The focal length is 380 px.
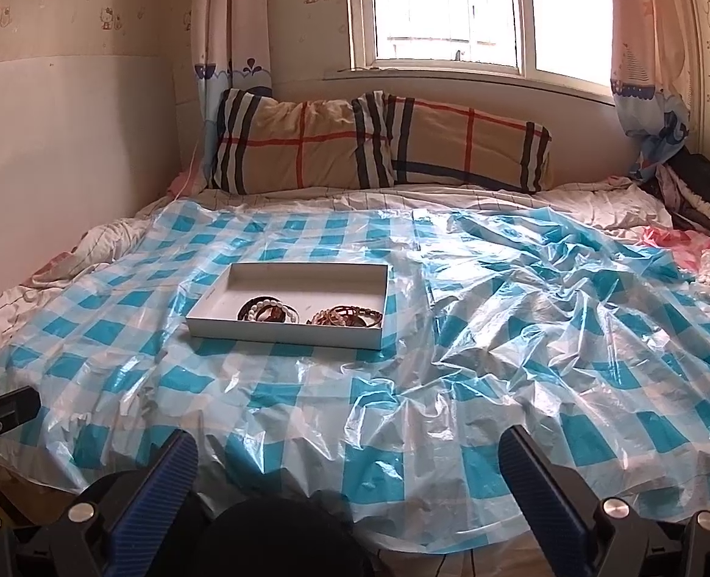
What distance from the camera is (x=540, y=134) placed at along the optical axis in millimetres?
1143

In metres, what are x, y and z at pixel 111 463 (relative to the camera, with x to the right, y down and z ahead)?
(-0.261, 0.179, 0.305)

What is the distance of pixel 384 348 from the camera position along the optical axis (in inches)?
19.19

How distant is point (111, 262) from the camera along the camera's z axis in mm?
836

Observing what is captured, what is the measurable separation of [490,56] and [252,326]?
150.9 centimetres

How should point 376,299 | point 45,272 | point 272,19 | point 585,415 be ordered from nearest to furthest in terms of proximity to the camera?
point 585,415 → point 376,299 → point 45,272 → point 272,19

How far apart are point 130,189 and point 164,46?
70.2 centimetres

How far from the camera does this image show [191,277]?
69.0cm

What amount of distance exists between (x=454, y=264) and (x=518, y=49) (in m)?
1.214

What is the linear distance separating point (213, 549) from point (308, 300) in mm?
432

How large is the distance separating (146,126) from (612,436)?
1611 mm

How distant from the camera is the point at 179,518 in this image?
0.241 metres

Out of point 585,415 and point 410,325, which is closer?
point 585,415

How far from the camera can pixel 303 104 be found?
4.045ft

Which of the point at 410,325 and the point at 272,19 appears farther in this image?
the point at 272,19

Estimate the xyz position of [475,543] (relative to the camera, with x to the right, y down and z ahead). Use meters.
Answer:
(0.096, 0.195, 0.231)

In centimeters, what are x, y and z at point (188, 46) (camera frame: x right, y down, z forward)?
(-69.0, -105.5, 123.6)

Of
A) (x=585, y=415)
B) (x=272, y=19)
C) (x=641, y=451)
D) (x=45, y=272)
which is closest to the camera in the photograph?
(x=641, y=451)

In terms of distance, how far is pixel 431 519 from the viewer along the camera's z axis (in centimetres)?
25.7

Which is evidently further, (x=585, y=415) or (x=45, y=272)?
(x=45, y=272)

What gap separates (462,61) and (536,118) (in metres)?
0.391

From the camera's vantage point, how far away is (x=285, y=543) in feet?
0.718

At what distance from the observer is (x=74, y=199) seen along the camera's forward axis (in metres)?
0.900
